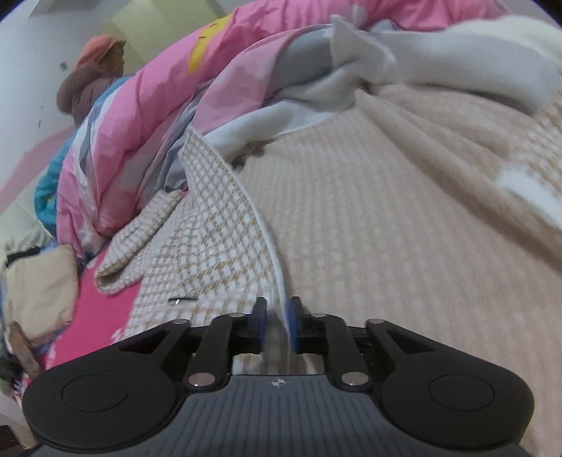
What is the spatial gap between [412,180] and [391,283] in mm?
105

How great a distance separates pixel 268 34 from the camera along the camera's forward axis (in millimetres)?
378

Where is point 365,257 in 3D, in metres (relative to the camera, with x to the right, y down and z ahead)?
(0.060, 0.012, 0.177)

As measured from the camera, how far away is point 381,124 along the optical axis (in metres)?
0.263

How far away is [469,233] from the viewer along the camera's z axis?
0.141 meters

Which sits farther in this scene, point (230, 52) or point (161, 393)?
point (230, 52)

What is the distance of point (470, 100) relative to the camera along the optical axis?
16.5 cm

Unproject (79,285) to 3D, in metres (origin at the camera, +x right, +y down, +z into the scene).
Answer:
(-0.493, 0.113, 0.503)

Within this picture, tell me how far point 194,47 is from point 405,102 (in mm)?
399

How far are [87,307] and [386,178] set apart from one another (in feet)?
1.786

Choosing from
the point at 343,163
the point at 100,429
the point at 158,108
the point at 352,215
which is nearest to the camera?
the point at 100,429

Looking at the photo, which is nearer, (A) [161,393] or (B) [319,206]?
(A) [161,393]

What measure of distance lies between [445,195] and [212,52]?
45.4 cm

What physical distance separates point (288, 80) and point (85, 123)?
453 millimetres

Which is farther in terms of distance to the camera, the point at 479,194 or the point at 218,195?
the point at 218,195

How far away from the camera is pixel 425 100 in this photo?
20.6cm

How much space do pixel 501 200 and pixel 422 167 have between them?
94 millimetres

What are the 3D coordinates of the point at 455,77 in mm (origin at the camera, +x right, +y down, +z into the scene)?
(165, -152, 169)

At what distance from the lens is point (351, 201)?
0.224m

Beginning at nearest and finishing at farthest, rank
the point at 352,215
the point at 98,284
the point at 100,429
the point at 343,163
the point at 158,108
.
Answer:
the point at 100,429, the point at 352,215, the point at 343,163, the point at 98,284, the point at 158,108

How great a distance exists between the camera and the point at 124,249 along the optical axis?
1.332ft

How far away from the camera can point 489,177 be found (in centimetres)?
13.0

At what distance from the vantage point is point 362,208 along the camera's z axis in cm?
21.0
